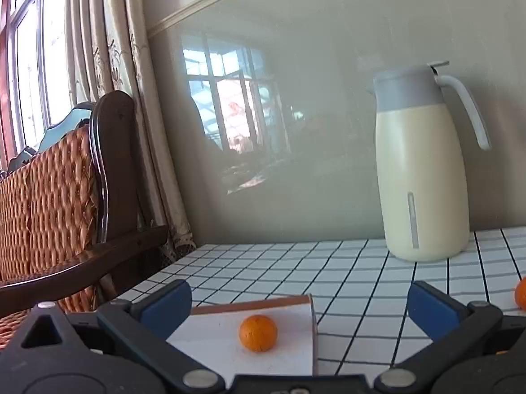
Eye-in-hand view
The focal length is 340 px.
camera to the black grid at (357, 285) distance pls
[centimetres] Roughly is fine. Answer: about 44 cm
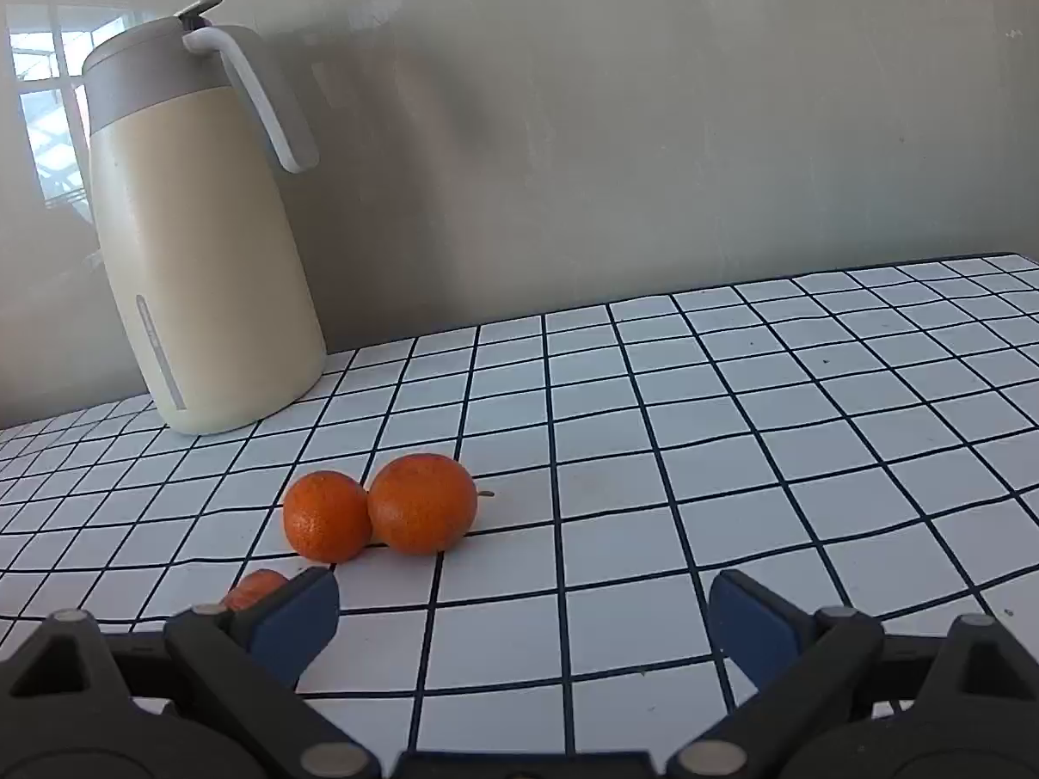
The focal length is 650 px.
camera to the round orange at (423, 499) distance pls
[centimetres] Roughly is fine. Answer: about 24 cm
